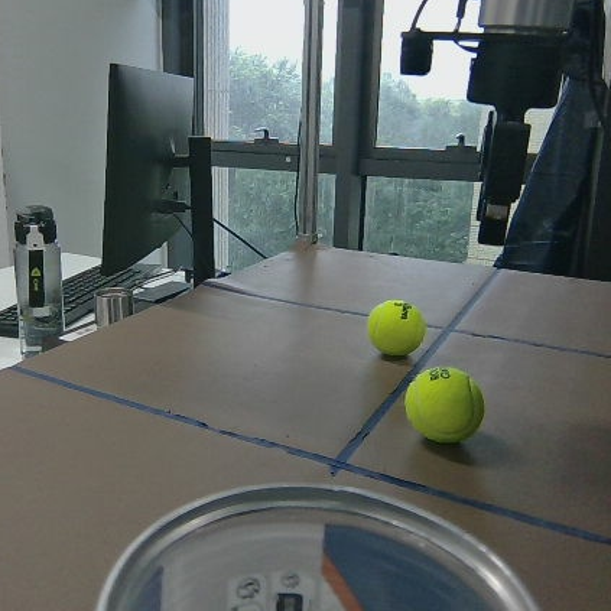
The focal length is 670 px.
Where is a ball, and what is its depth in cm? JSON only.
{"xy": [442, 395], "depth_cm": 57.9}
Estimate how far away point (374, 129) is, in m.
2.807
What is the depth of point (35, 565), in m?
0.437
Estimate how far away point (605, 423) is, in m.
0.639
